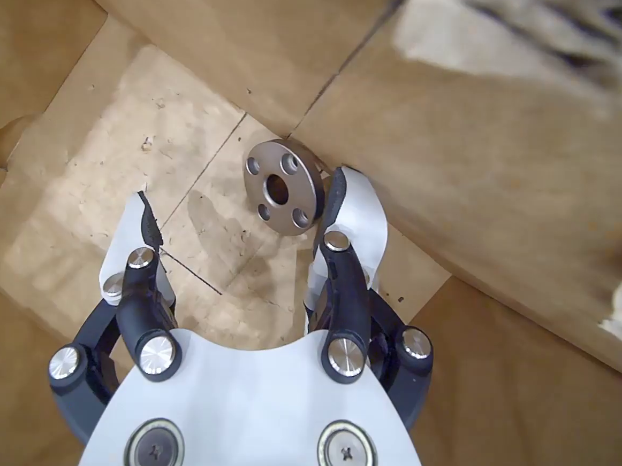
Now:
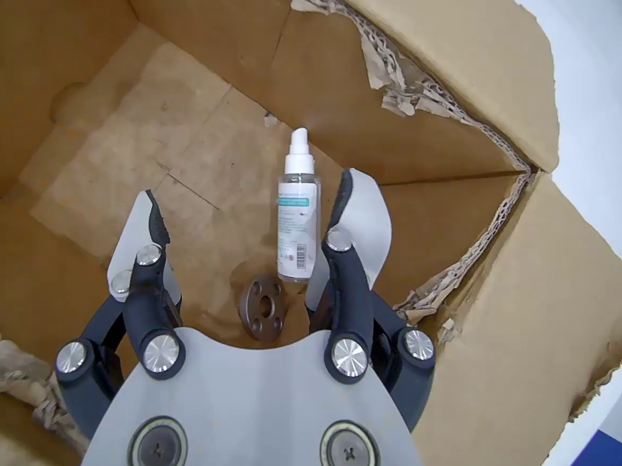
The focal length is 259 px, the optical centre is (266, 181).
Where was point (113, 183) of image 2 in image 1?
[82, 251]
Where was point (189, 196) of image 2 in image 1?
[182, 274]
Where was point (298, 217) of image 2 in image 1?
hidden
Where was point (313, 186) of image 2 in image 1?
hidden
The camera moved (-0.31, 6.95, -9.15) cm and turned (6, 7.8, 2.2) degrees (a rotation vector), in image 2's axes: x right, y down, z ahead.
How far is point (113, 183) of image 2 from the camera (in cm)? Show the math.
Same point in image 1: (82, 251)
Lens distortion: small
Without the rotation = (82, 251) rotated by (-6, -7.8, -2.2) degrees = (18, 301)
Shift in y = 301 − 183 = 118 px
Pixels from centre = 301 − 181 = 120 px
Depth = (focal length × move down − pixels from centre × move ahead) / shift = (259 × 6.95 − 120 × (-9.15)) / 118 = (1800.05 − (-1098)) / 118 = 2898.05 / 118 = 24.6 cm
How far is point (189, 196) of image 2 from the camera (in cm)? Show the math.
Same point in image 1: (182, 274)
Lens distortion: small
Without the rotation = (182, 274) rotated by (-6, -7.8, -2.2) degrees = (140, 317)
Shift in y = 317 − 196 = 121 px
Pixels from centre = 317 − 181 = 136 px
Depth = (focal length × move down − pixels from centre × move ahead) / shift = (259 × 6.95 − 136 × (-9.15)) / 121 = (1800.05 − (-1244.4)) / 121 = 3044.45 / 121 = 25.2 cm
